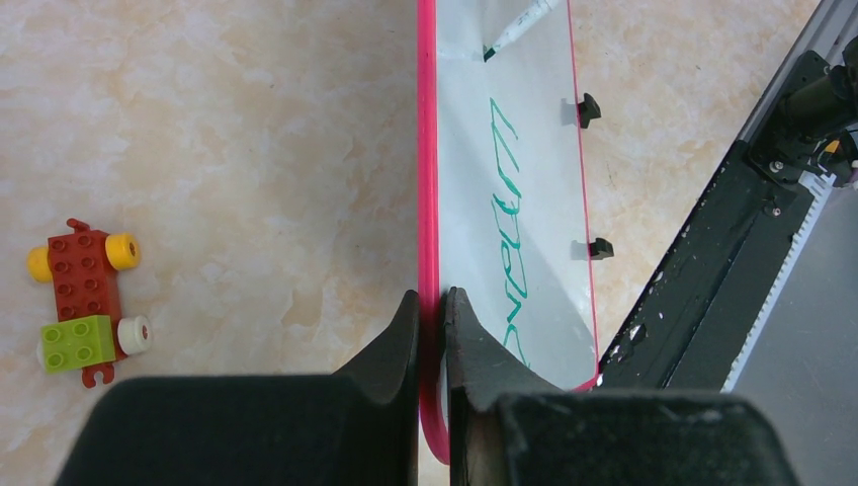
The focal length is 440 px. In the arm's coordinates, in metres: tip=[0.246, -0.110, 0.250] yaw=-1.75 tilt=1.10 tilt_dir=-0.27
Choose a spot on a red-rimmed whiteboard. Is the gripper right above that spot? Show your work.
Red-rimmed whiteboard: at (505, 237)
Going straight down, the gripper lands at: (386, 326)
Error right in the image ≈ 0.042 m
Error up in the image ≈ 0.034 m
Image right, in the arm's axes = (cos(yaw), sin(yaw)) = (cos(-1.75), sin(-1.75)) = (-0.178, -0.984)
Image up, in the arm's axes = (-sin(yaw), cos(yaw)) = (0.984, -0.178)
Move = error right · image right + error up · image up = 0.042 · (-0.178, -0.984) + 0.034 · (0.984, -0.178) = (0.026, -0.047) m
New position = tip + move = (0.246, -0.110) + (0.026, -0.047) = (0.272, -0.157) m
Distance to move = √(0.026² + (-0.047)²) = 0.054 m
Lined up (within 0.02 m)? 0.054 ≥ 0.02, so no
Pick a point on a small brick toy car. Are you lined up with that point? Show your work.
Small brick toy car: at (93, 338)
Going straight down, the gripper lands at: (386, 326)
Error right in the image ≈ -0.197 m
Error up in the image ≈ -0.012 m
Image right, in the arm's axes = (cos(yaw), sin(yaw)) = (cos(-1.75), sin(-1.75)) = (-0.178, -0.984)
Image up, in the arm's axes = (-sin(yaw), cos(yaw)) = (0.984, -0.178)
Move = error right · image right + error up · image up = -0.197 · (-0.178, -0.984) + (-0.012) · (0.984, -0.178) = (0.023, 0.196) m
New position = tip + move = (0.246, -0.110) + (0.023, 0.196) = (0.269, 0.086) m
Distance to move = √(0.023² + 0.196²) = 0.197 m
Lined up (within 0.02 m)? 0.197 ≥ 0.02, so no
